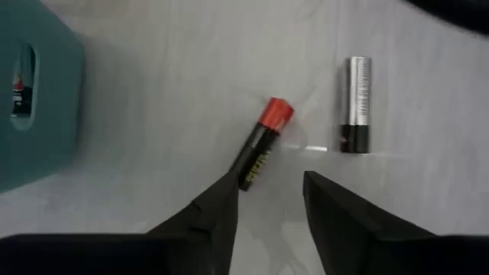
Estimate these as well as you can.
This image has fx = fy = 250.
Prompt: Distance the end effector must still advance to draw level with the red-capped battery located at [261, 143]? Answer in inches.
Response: For the fingertips to be even with the red-capped battery located at [261, 143], the arm must advance 0.6 in.

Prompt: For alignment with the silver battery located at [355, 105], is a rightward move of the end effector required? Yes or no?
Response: yes

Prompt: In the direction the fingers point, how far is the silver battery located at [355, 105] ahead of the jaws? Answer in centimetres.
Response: Ignoring sideways offset, the silver battery located at [355, 105] is ahead of the fingertips along the gripper's pointing direction by 2.3 cm.

